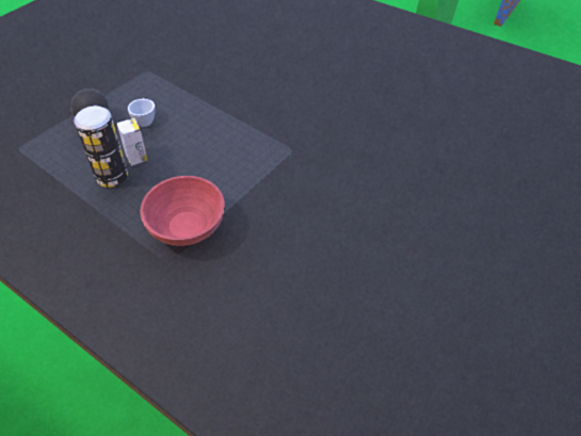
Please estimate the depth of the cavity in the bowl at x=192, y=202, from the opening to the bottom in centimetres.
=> 5
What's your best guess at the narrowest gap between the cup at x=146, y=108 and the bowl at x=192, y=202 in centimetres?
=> 18
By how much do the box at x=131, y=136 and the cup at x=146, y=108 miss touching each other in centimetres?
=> 5
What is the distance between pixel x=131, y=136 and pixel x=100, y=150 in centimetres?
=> 7
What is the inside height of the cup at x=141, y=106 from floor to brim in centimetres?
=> 3
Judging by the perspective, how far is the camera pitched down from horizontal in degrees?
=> 51
